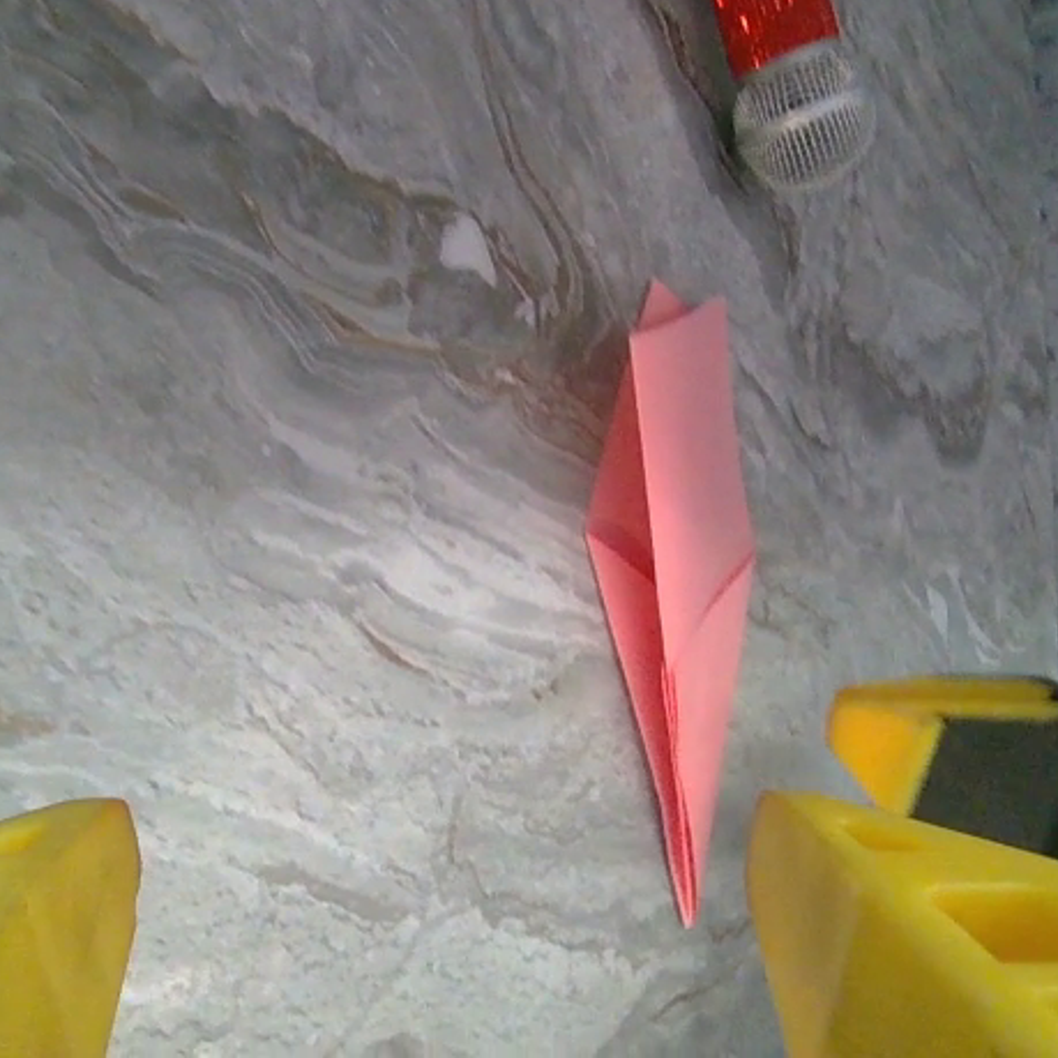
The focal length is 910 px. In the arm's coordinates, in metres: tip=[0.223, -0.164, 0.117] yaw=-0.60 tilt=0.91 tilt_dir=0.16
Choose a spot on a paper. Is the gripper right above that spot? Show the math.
Paper: pixel (669, 575)
Where the gripper would land: (58, 745)
Error right in the picture: about 0.177 m
Error up in the picture: about 0.037 m
Picture right, in the arm's axes = (cos(yaw), sin(yaw)) = (cos(-0.60), sin(-0.60)) = (0.825, -0.565)
Picture up, in the arm's axes = (-sin(yaw), cos(yaw)) = (0.565, 0.825)
Move = error right * picture right + error up * picture up = 0.177 * (0.825, -0.565) + 0.037 * (0.565, 0.825) = (0.167, -0.069) m
Target = tip + move = (0.223, -0.164) + (0.167, -0.069) = (0.390, -0.233) m
Distance to move = sqrt(0.167^2 + (-0.069)^2) = 0.181 m
Lined up (within 0.02 m)? 0.181 >= 0.02, so no
